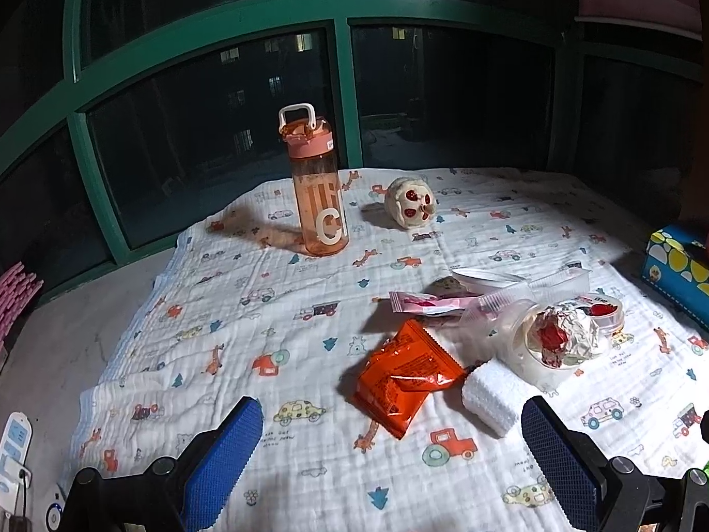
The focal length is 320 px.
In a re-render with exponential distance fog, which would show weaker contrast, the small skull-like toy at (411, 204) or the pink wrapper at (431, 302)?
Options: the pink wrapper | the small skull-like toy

the small skull-like toy

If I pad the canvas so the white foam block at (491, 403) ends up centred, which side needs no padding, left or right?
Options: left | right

left

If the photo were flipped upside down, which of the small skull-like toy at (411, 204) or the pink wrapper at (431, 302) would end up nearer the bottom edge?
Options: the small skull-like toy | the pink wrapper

the small skull-like toy

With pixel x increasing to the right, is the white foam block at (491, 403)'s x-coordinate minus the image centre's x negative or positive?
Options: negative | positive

positive

